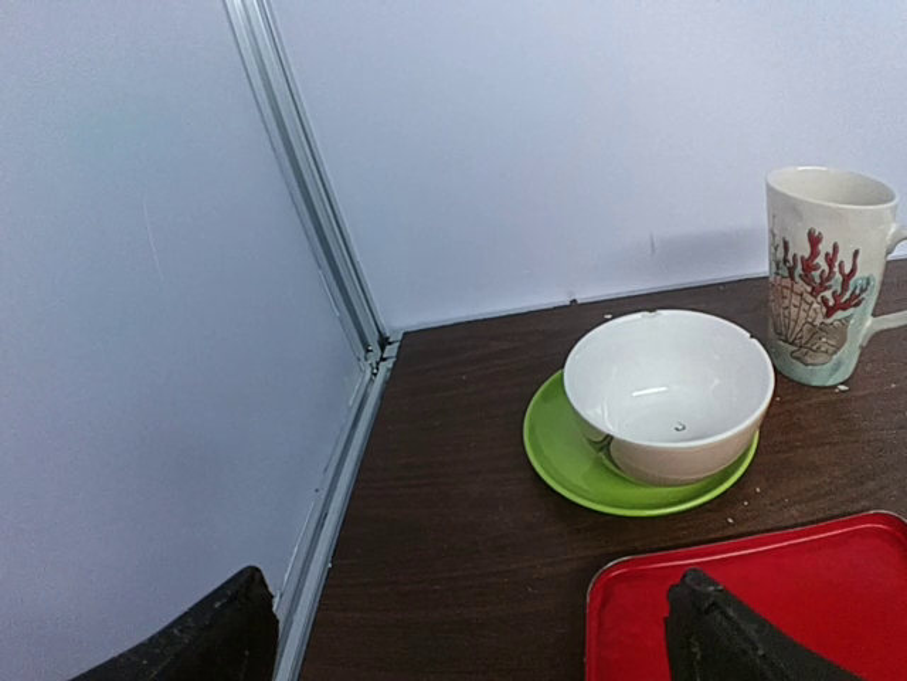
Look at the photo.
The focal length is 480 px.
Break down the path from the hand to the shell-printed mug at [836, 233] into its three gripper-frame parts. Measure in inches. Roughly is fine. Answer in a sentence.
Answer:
Go 8 in right, 2 in up and 6 in forward.
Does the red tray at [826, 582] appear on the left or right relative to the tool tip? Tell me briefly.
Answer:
From what I can see, right.
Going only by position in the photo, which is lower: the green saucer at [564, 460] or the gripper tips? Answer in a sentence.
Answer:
In the photo, the gripper tips appear lower than the green saucer at [564, 460].
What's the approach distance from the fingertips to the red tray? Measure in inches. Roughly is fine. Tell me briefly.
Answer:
2 in forward.
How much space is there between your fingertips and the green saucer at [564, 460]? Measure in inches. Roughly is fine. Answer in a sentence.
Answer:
The green saucer is 8 in away.
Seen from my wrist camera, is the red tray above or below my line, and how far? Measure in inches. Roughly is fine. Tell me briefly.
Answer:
Looks like 3 in down.
